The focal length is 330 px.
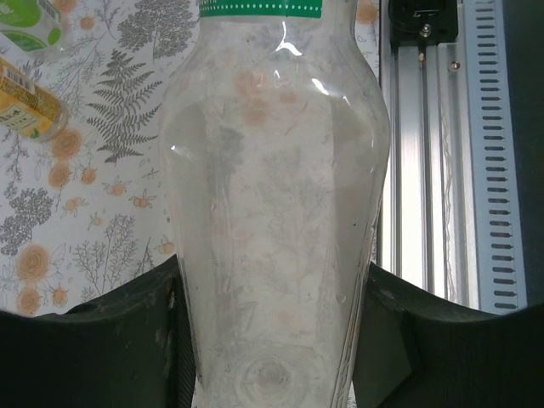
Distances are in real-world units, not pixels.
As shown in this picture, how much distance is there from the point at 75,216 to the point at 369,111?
0.396 m

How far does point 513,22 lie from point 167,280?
1.513 feet

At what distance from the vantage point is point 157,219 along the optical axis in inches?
14.51

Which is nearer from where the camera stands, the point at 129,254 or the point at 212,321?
the point at 212,321

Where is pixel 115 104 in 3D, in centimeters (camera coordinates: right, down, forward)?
(-19.1, -12.5, 41.1)

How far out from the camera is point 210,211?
82 mm

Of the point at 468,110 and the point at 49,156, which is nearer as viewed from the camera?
the point at 468,110

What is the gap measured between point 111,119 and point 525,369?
17.63 inches

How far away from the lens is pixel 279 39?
7.2 centimetres

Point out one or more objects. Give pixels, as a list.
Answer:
- clear bottle (272, 169)

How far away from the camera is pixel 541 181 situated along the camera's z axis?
1.058 feet

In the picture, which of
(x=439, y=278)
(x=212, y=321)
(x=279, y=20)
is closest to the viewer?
(x=279, y=20)

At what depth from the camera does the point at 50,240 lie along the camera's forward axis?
38.1 centimetres

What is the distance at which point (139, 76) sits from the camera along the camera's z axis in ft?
1.363

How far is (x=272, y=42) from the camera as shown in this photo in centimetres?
7.3

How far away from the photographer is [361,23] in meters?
0.390

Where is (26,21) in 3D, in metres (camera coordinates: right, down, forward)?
(-0.279, -0.211, 0.380)

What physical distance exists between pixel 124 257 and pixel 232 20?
34.2 centimetres
